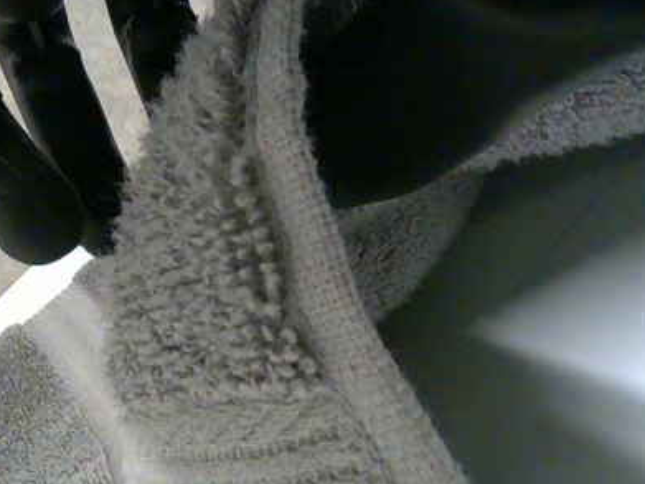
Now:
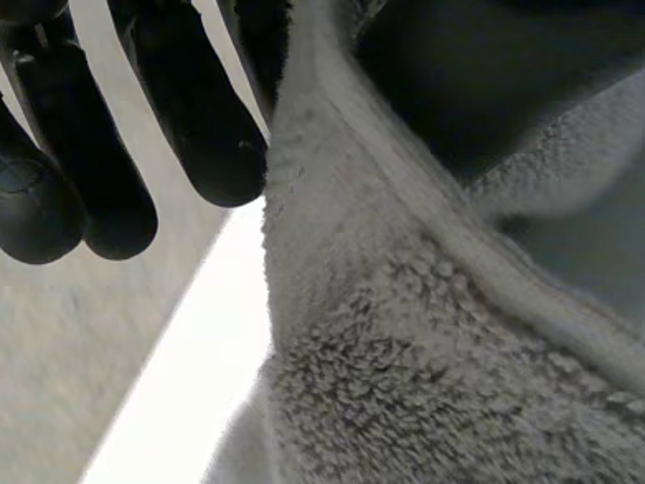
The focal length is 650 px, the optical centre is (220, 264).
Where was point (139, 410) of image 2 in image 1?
[14, 302]
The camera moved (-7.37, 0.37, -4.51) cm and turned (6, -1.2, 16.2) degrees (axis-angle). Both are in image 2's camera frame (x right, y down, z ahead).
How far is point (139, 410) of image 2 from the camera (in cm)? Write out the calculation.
In image 1: (14, 302)
Lens distortion: small
Corrected for the turn = (14, 302) rotated by (-6, 1.2, -16.2) degrees = (54, 425)
Disparity in x = 54 - 139 = -85 px
Pixels from centre = 54 - 220 = -166 px
Depth = (focal length * move right - pixels from centre * move ahead) / disparity = (650 * (-7.37) - (-166) * (-4.51)) / (-85) = (-4790.5 - 748.66) / (-85) = -5539.16 / (-85) = 65.2 cm
